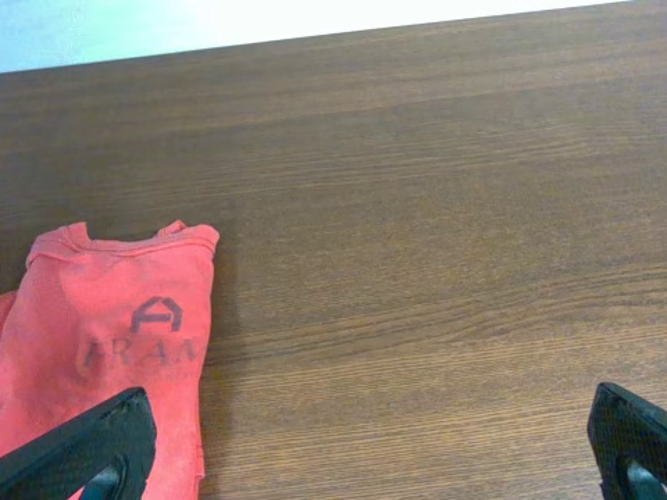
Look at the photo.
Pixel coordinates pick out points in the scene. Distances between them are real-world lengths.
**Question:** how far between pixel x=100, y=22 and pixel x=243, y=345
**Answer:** Best guess: 435 mm.

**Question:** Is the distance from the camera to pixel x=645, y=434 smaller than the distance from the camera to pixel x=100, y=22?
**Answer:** yes

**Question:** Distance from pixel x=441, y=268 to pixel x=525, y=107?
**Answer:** approx 223 mm

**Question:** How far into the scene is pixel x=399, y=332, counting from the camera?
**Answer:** Close to 352 mm.

